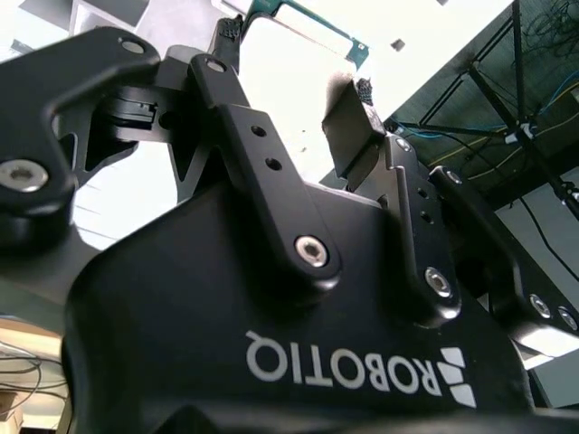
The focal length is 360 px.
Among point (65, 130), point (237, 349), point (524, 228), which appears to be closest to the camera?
point (237, 349)

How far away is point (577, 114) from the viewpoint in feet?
4.271

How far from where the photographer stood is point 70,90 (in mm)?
81

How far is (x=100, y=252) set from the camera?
66mm

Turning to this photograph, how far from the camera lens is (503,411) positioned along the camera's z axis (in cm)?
7.5

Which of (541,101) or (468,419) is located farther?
(541,101)

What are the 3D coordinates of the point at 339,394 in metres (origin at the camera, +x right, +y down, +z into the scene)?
(0.009, 0.031, 0.062)

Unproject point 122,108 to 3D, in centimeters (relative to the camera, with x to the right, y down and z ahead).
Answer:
(-4.9, -3.2, 10.5)

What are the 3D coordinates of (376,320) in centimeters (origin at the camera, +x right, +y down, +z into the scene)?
(1.9, 2.2, 7.6)

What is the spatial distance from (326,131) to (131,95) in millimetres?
86

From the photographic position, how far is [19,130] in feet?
0.221

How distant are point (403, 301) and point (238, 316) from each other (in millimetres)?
38

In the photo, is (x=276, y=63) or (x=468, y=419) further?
(x=276, y=63)

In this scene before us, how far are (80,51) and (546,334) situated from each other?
0.461 feet

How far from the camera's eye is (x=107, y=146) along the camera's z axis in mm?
113

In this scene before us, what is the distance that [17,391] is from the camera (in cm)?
121.8

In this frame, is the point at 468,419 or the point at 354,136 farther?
the point at 354,136

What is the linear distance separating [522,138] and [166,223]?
3.583 ft

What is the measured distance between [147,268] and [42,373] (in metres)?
1.368

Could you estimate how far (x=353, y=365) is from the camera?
67mm

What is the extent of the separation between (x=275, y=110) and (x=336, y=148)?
0.032m

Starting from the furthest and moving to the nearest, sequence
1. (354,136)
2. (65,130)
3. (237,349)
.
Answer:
(354,136) > (65,130) > (237,349)

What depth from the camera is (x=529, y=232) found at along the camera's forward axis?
1216 millimetres
